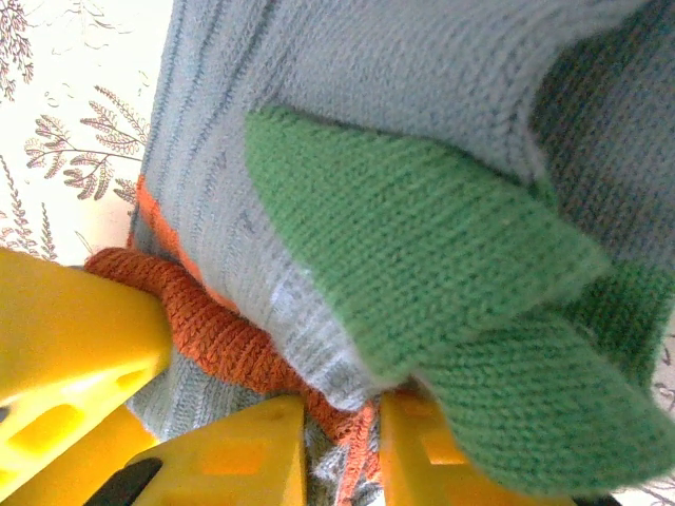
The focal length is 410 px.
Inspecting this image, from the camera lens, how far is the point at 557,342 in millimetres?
52

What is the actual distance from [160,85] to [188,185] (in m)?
0.028

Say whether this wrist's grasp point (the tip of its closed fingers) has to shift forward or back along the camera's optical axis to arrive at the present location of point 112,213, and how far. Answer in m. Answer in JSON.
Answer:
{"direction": "forward", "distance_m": 0.033}

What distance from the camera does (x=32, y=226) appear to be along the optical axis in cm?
15.5

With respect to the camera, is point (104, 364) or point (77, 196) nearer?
point (104, 364)

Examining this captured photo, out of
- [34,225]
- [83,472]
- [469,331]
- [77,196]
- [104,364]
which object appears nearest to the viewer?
[469,331]

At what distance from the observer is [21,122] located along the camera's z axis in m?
0.136

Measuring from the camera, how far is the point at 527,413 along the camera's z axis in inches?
1.97

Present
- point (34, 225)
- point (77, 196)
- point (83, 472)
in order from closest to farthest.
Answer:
point (83, 472) → point (77, 196) → point (34, 225)

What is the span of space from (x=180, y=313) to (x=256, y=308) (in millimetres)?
23

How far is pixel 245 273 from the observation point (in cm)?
7.4

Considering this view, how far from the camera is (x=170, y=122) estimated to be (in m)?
0.093

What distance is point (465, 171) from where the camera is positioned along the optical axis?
55 mm

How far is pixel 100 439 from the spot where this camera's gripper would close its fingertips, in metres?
0.066

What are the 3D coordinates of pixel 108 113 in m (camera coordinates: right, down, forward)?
(-0.064, -0.038, 0.112)

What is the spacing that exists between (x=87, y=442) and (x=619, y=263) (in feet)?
0.407

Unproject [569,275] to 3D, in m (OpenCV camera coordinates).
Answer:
(0.029, 0.003, 0.051)

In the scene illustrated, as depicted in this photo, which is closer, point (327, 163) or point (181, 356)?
point (327, 163)

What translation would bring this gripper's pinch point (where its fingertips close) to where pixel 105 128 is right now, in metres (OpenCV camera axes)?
(-0.067, -0.071, 0.022)

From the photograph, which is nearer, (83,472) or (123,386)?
(123,386)

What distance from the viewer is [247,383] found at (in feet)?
0.265

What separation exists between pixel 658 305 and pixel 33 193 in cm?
18.3

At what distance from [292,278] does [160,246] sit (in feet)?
0.169

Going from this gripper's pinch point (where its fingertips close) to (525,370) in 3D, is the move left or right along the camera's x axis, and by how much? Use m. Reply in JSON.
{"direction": "right", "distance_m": 0.022}

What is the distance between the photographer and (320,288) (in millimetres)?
60

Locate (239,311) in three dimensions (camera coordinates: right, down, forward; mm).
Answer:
(-20, 12, 81)

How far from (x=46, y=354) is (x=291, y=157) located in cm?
5.2
